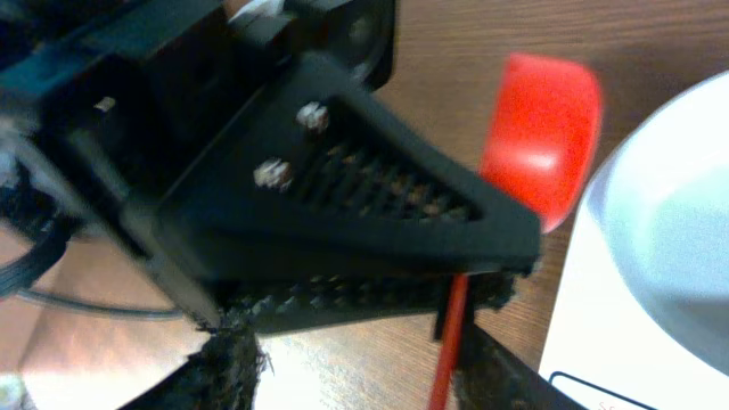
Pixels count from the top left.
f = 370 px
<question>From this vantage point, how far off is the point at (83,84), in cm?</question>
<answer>6.4 cm</answer>
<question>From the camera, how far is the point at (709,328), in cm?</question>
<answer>14.7 cm</answer>
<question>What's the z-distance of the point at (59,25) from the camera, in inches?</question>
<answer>3.0 in</answer>
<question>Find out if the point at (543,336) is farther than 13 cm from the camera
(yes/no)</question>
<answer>yes</answer>
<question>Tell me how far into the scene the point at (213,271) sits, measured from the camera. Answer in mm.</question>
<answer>80 mm</answer>
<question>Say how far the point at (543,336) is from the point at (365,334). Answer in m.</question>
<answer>0.127 m</answer>
